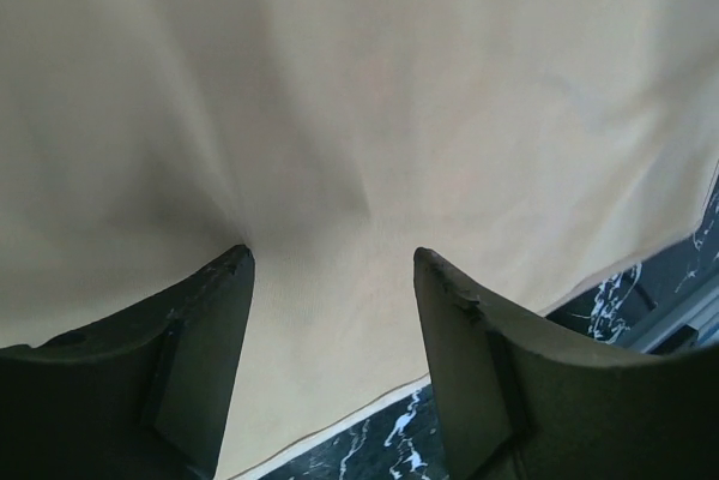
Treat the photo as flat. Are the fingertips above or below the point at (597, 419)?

Above.

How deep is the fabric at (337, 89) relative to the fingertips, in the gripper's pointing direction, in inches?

Around 1.5 in.

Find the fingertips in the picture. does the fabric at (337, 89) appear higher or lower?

Higher.

